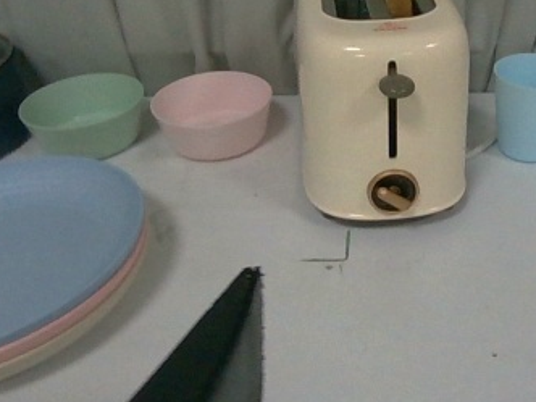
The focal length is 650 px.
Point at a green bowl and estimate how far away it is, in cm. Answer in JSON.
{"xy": [112, 99], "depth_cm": 68.6}
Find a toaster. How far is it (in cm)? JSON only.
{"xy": [381, 78], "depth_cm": 45.2}
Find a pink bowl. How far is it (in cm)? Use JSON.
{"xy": [220, 107], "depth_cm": 68.0}
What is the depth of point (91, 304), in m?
0.41
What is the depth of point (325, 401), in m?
0.38
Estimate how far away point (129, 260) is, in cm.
44.4
